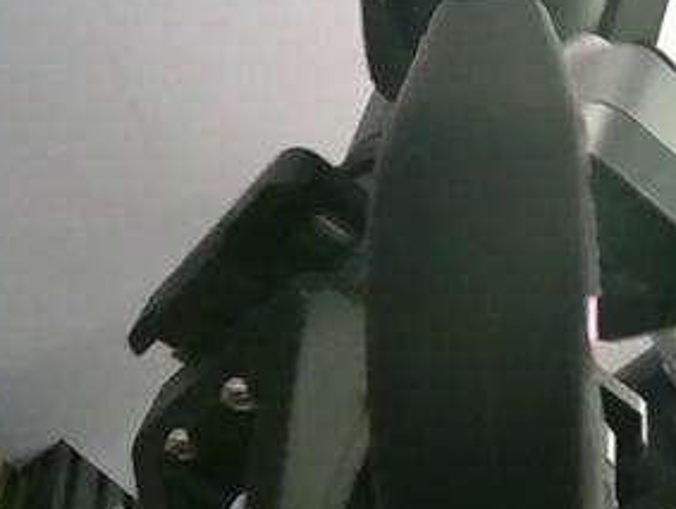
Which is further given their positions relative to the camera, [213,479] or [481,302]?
[213,479]

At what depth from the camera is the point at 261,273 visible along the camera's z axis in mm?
196

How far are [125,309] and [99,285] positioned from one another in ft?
0.091

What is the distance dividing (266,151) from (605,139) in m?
0.583

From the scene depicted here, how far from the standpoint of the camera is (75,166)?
68.8cm

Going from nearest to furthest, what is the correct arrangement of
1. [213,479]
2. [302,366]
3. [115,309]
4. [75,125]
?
1. [302,366]
2. [213,479]
3. [75,125]
4. [115,309]

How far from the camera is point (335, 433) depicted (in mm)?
157

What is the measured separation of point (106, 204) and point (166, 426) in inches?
21.05

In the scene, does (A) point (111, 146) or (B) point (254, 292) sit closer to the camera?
(B) point (254, 292)

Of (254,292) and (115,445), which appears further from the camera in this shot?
(115,445)

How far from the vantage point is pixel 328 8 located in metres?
0.668

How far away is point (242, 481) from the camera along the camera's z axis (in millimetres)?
188

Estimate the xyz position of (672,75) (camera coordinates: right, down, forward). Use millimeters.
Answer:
(52, -28, 139)

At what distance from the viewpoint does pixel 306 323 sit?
16.0 cm

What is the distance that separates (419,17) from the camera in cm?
22.8

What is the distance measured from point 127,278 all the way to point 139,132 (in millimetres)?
114

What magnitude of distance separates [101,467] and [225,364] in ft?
2.153

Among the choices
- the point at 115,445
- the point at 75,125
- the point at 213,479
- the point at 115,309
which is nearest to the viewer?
the point at 213,479

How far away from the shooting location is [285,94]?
69.1 cm

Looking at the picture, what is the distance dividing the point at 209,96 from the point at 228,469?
523 millimetres

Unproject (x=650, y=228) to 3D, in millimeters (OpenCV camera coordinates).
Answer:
(48, -4, 139)

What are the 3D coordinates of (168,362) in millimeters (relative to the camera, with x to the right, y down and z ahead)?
(-133, 86, 771)

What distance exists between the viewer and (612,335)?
6.80 inches
